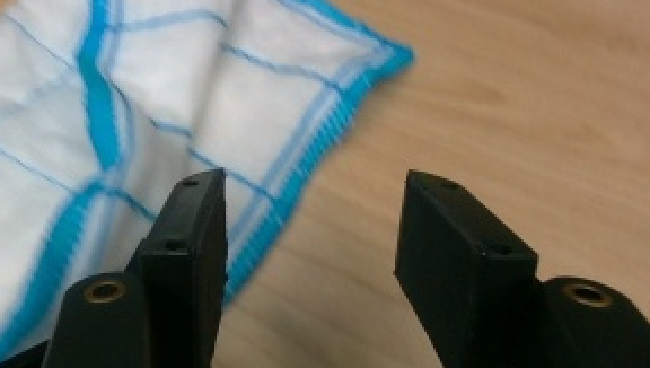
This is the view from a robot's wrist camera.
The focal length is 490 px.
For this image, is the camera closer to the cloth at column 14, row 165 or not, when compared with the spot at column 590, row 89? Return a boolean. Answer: true
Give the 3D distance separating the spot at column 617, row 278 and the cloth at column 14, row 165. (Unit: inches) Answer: approximately 7 inches
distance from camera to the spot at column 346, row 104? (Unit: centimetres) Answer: approximately 17 centimetres
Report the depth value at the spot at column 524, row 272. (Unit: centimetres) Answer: approximately 7 centimetres
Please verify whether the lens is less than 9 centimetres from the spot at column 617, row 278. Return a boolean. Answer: false
